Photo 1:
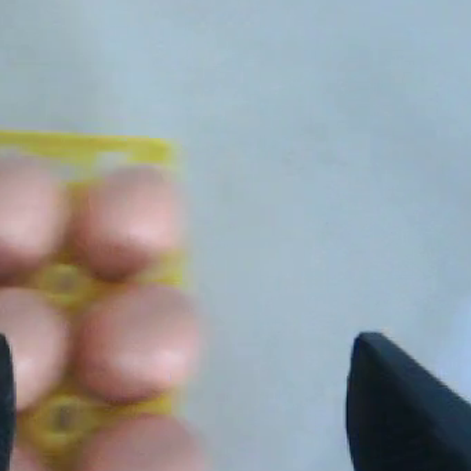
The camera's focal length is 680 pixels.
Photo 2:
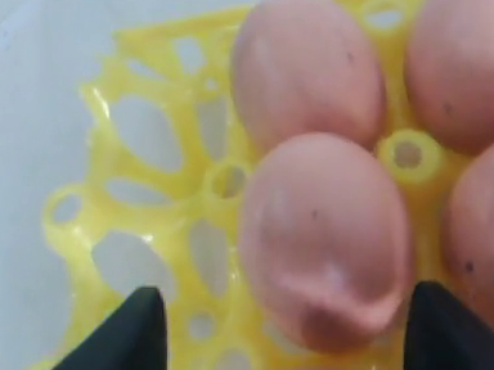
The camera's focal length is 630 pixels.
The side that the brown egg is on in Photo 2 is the right.
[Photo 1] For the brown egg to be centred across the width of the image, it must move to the right.
